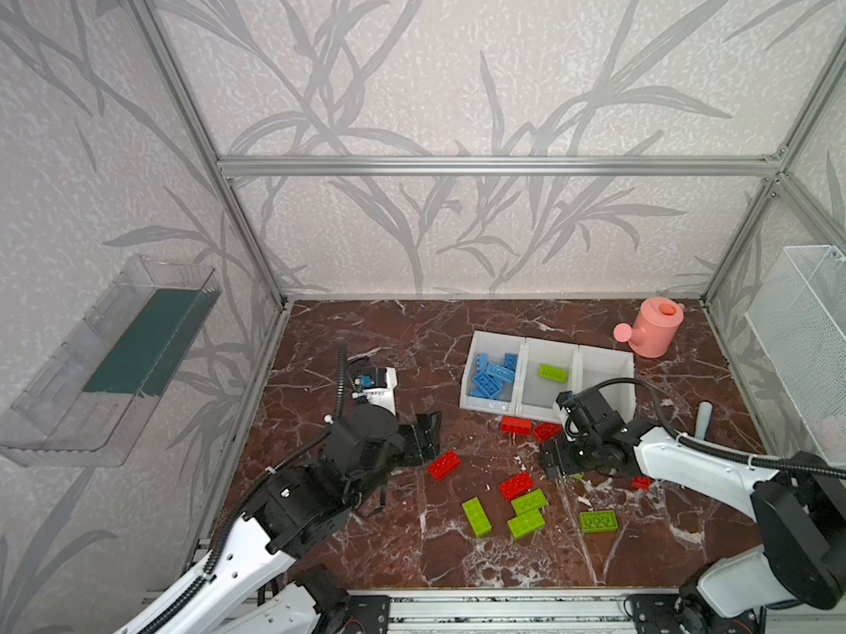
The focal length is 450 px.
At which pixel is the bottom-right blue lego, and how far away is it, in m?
(489, 384), 0.995 m
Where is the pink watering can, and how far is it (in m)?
(653, 334), 1.046 m
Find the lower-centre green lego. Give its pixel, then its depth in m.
(528, 521), 0.839 m
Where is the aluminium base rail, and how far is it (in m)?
(422, 623), 0.762 m
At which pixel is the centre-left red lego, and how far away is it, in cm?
(441, 468), 90.5 cm
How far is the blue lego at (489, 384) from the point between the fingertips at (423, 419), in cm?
30.1
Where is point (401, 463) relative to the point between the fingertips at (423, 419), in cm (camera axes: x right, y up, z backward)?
-1.7, -4.0, 10.7
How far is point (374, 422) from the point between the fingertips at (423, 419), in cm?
20.6
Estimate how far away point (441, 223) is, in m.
1.10
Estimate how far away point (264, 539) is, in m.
0.46
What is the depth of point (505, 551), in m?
0.82
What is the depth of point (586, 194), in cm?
104.4
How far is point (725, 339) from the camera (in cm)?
119.8
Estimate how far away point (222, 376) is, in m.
1.02
